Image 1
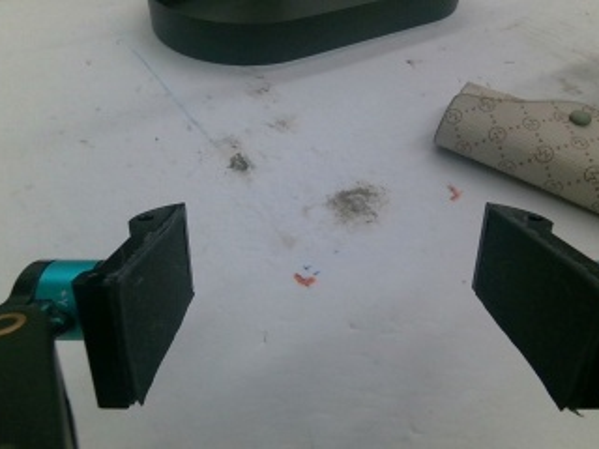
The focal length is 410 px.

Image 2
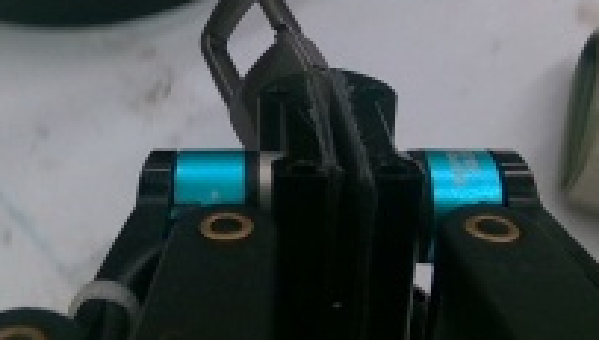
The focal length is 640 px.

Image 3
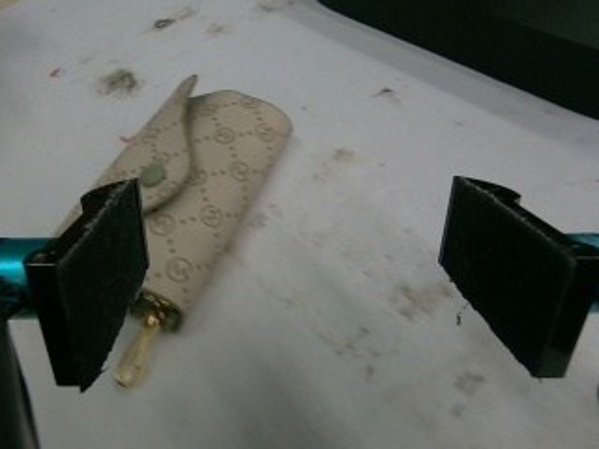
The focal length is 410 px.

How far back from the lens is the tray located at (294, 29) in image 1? Somewhere near 28.2 centimetres.
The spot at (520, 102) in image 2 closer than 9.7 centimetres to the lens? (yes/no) No
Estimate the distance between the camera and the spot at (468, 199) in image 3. I'd say 10.2 centimetres.
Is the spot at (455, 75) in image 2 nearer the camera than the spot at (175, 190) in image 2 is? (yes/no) No
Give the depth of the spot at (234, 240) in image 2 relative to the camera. About 7.4 centimetres.
